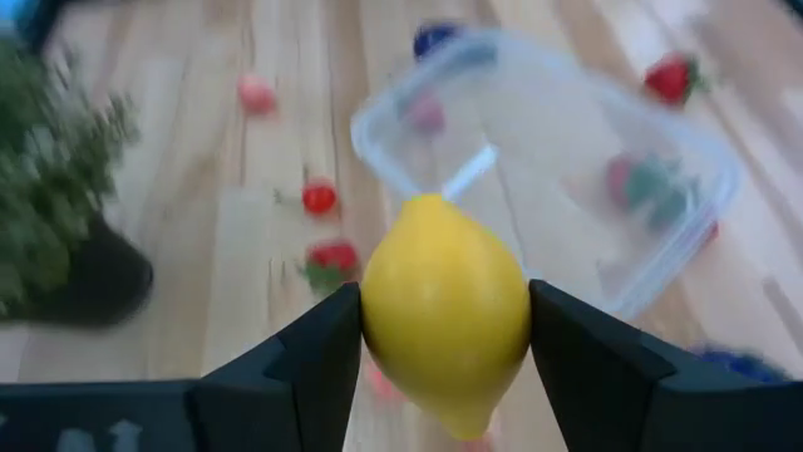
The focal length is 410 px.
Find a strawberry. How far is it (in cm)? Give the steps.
Position in the image: (673, 79)
Endpoints: (661, 60), (688, 97)
Apparent size = sqrt((688 - 661)**2 + (97 - 60)**2) = 46 px
Actual size ~ 3.4 cm
Depth = focal length * actual size / apparent size = 410 * 3.4 / 46 = 30.3 cm
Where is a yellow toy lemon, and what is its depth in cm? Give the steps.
Position in the image: (444, 283)
Endpoints: (367, 265), (520, 363)
Apparent size = sqrt((520 - 367)**2 + (363 - 265)**2) = 182 px
Actual size ~ 4.3 cm
Depth = focal length * actual size / apparent size = 410 * 4.3 / 182 = 9.7 cm
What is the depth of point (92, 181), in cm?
18.4
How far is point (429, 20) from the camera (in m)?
0.396
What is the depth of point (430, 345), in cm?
8.9
